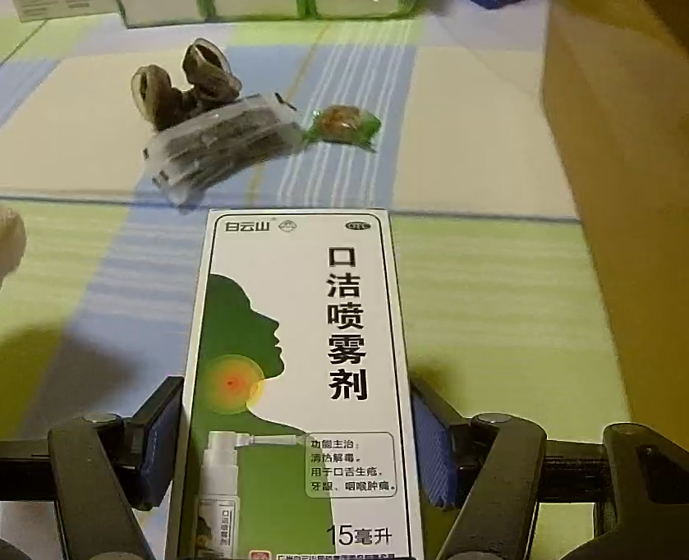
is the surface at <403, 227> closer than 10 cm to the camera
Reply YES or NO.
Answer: NO.
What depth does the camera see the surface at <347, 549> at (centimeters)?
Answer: 11.0 cm.
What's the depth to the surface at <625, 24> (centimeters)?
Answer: 20.0 cm.
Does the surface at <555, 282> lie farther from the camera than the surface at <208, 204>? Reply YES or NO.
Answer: NO.
